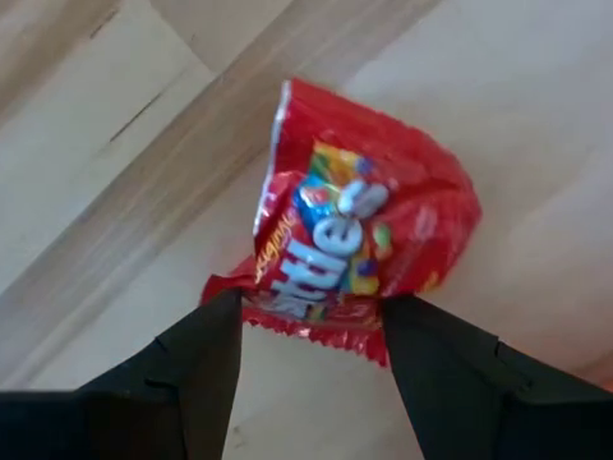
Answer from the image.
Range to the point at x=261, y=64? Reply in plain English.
Its depth is about 0.096 m.
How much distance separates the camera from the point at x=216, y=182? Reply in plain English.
0.106 m.
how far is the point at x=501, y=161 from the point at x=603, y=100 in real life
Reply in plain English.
About 0.030 m.
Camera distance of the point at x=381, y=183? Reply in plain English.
Its depth is about 0.086 m.
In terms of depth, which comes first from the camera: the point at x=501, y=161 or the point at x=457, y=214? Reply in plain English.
The point at x=457, y=214 is closer to the camera.
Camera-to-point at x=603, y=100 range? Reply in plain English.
Approximately 0.115 m.
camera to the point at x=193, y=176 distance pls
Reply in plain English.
Roughly 0.105 m.
